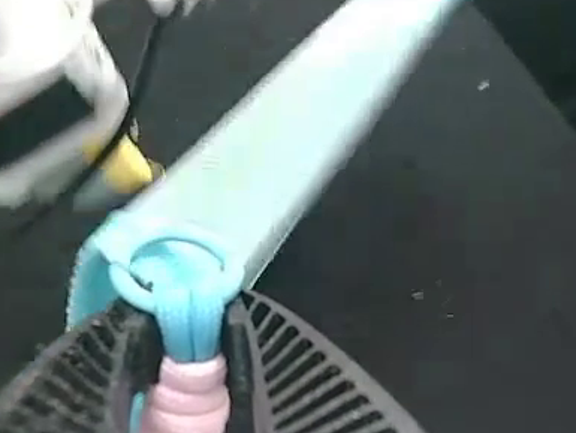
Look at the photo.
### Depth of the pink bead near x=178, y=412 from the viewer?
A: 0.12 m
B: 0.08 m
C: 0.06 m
A

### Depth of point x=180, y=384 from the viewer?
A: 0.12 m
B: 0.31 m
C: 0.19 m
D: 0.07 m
A

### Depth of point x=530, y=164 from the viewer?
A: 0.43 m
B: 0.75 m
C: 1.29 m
A

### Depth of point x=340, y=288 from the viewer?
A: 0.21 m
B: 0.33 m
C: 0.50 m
B

